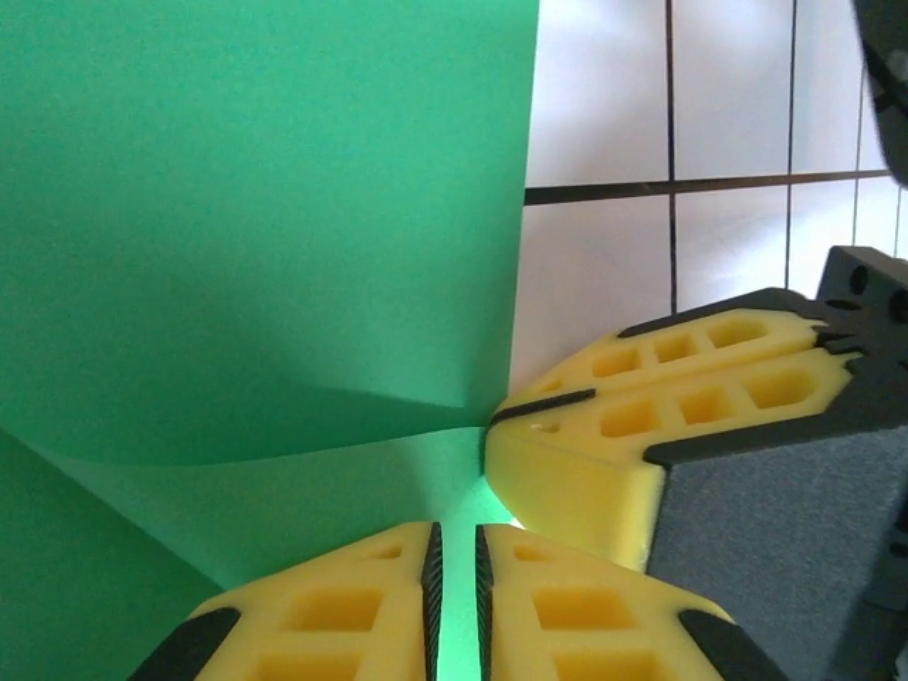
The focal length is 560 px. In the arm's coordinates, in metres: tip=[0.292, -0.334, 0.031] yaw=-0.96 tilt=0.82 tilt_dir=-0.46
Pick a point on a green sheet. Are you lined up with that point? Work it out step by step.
Green sheet: pixel (263, 197)
Going straight down, the gripper lands at: (394, 516)
Offset right in the picture: about -0.022 m
Offset up in the picture: about 0.057 m
Picture right, in the arm's axes = (cos(yaw), sin(yaw)) = (cos(-0.96), sin(-0.96)) = (0.574, -0.819)
Picture up, in the arm's axes = (-sin(yaw), cos(yaw)) = (0.819, 0.574)
Move = offset right * picture right + offset up * picture up = -0.022 * (0.574, -0.819) + 0.057 * (0.819, 0.574) = (0.034, 0.051) m
Target = tip + move = (0.292, -0.334) + (0.034, 0.051) = (0.326, -0.283) m
Length of the move = sqrt(0.034^2 + 0.051^2) = 0.061 m
Lined up (within 0.02 m)? 0.061 >= 0.02, so no
